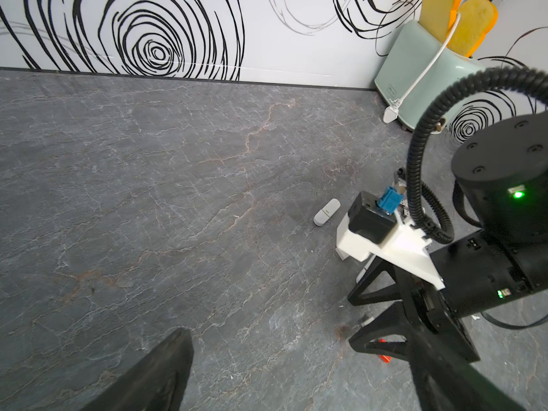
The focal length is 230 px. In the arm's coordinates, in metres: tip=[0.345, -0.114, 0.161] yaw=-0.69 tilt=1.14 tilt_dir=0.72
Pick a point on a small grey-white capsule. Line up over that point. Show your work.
Small grey-white capsule: pixel (326, 212)
Going straight down, the gripper lands at: (241, 368)
Error right in the picture ≈ 0.096 m
Error up in the picture ≈ 0.183 m
Picture right, in the arm's axes = (cos(yaw), sin(yaw)) = (cos(-0.69), sin(-0.69)) = (0.771, -0.637)
Picture up, in the arm's axes = (-sin(yaw), cos(yaw)) = (0.637, 0.771)
Move = error right * picture right + error up * picture up = 0.096 * (0.771, -0.637) + 0.183 * (0.637, 0.771) = (0.191, 0.080) m
Goal = tip + move = (0.345, -0.114) + (0.191, 0.080) = (0.536, -0.034) m
Length of the move = sqrt(0.191^2 + 0.080^2) = 0.207 m
Lined up before moving (within 0.02 m)? 0.207 >= 0.02, so no
